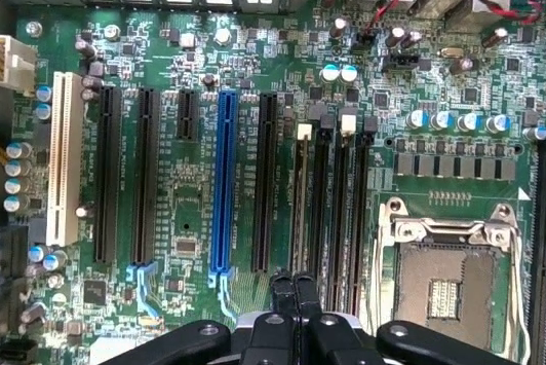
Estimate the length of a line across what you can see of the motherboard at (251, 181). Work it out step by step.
True size ≈ 27.2 cm
Edges: (10, 194), (537, 166)
Size in the image = sqrt((537 - 10)^2 + (194 - 166)^2) = 528 px
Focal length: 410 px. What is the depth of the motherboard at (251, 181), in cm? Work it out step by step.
Distance from the camera = focal length * true size / size in the image = 410 * 27.2 / 528 = 21.1 cm
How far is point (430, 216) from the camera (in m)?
0.207
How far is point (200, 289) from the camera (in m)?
0.211
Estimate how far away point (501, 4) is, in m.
0.176
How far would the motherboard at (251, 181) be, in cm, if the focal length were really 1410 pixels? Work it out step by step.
Distance from the camera = focal length * true size / size in the image = 1410 * 27.2 / 528 = 72.6 cm
